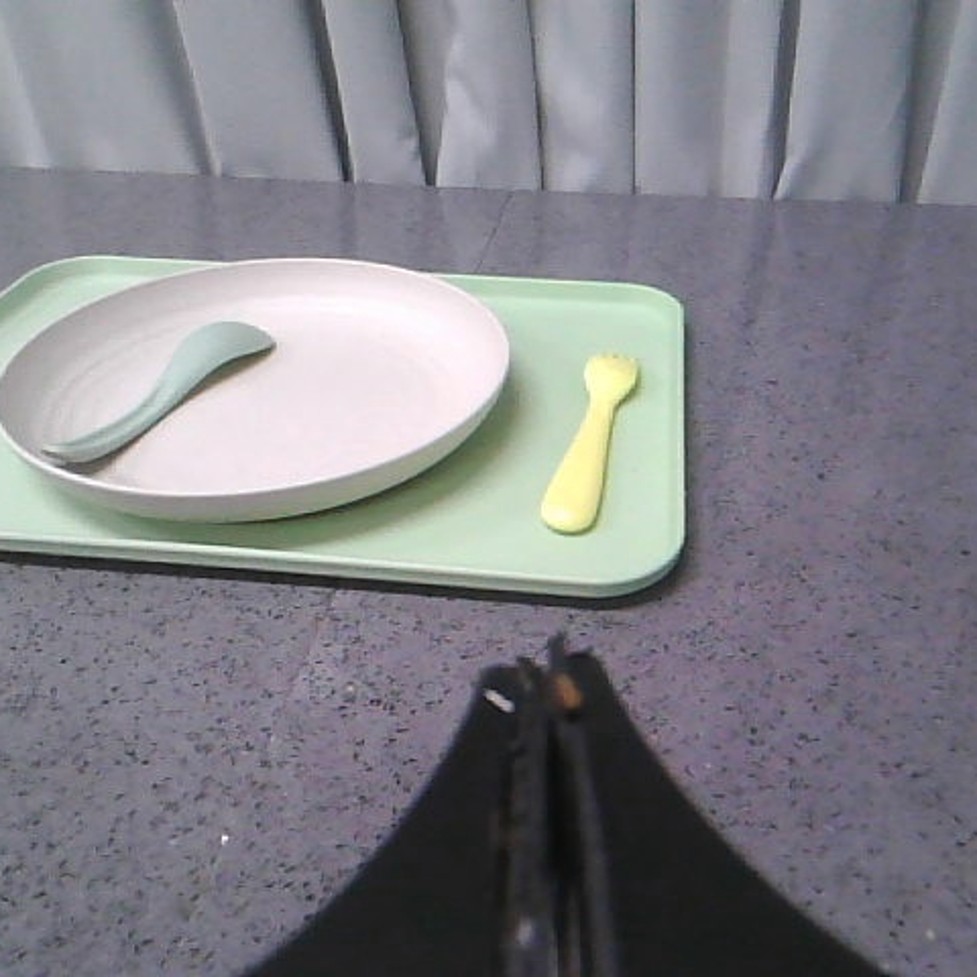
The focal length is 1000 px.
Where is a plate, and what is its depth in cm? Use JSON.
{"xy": [383, 371], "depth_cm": 49.9}
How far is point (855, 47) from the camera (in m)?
0.691
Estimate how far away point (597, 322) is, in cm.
55.4
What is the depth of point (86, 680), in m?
0.338
